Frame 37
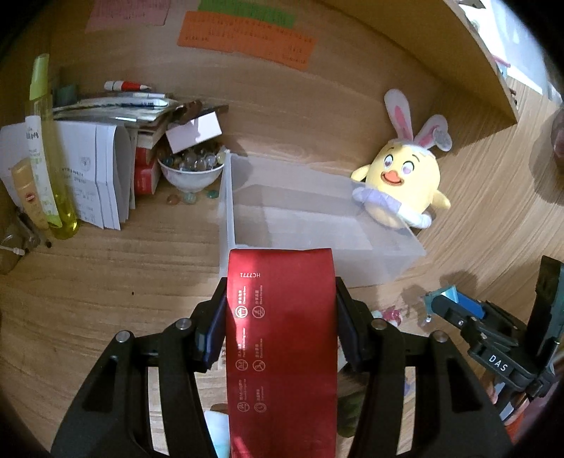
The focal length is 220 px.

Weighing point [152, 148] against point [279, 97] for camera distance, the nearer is point [152, 148].
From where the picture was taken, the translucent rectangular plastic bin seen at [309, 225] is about 337 mm away.
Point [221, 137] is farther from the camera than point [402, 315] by 84 mm.
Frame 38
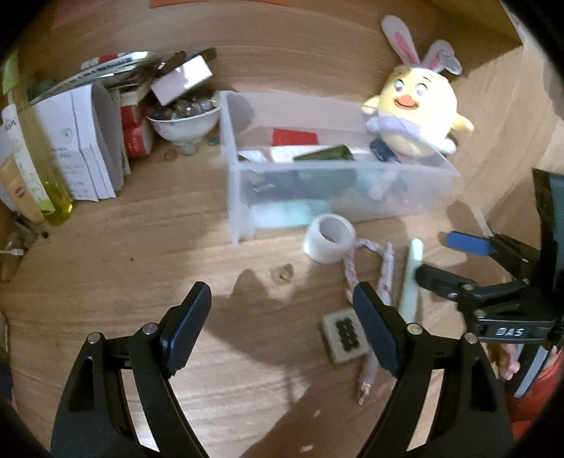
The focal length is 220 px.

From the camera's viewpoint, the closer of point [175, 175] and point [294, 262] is point [294, 262].
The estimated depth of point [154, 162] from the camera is 234 mm.
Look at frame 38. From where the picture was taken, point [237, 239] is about 175 mm away.
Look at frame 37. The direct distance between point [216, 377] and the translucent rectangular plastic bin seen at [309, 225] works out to 251 mm.
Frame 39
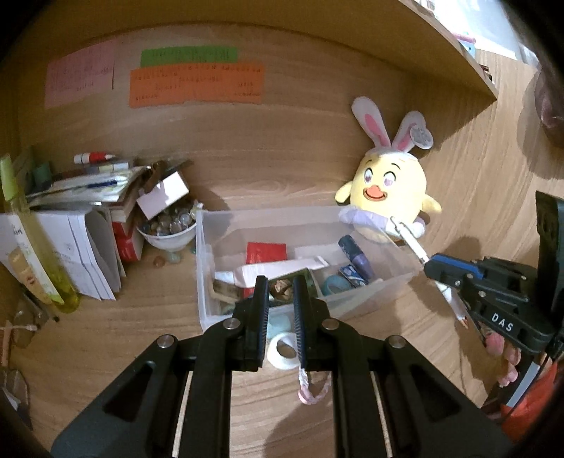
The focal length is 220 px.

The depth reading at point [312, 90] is 313 mm.
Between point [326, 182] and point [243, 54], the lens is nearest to point [243, 54].
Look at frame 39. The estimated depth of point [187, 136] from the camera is 293 mm.
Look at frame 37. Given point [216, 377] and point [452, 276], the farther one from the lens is point [452, 276].
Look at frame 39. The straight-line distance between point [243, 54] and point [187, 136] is 156 mm.
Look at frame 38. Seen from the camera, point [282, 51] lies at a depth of 259 mm.
